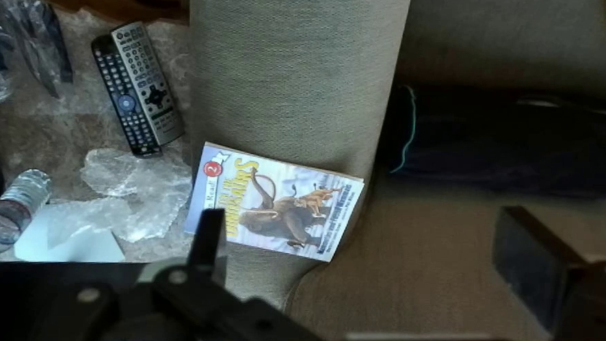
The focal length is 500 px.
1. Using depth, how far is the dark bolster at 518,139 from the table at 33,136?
81.3 cm
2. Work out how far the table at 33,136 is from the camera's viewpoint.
83.7 cm
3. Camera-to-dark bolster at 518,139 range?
83.8 cm
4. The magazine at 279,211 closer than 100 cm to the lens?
yes
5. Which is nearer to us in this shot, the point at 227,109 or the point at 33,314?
the point at 227,109
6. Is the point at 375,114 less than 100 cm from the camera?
yes
